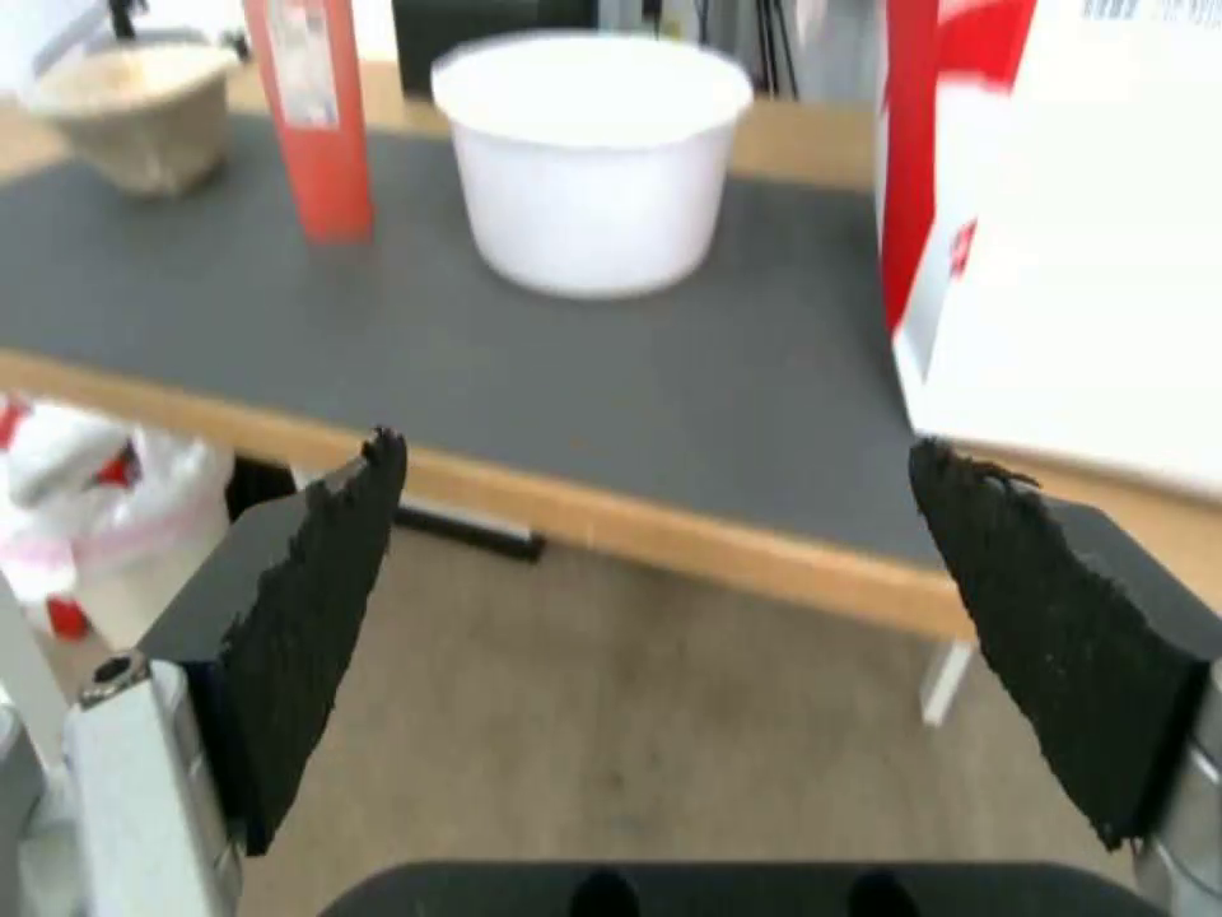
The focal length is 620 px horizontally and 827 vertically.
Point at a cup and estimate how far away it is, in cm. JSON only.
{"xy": [311, 121], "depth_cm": 44.6}
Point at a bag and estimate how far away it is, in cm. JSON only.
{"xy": [1069, 243], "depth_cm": 28.2}
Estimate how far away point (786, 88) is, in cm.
262.4
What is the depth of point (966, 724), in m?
1.145
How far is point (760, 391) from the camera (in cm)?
37.6
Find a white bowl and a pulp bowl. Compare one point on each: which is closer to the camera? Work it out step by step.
White bowl: at (595, 159), depth ≈ 37.0 cm
Pulp bowl: at (136, 111), depth ≈ 48.0 cm
Comparison: 37.0 < 48.0
Closer to the camera: white bowl
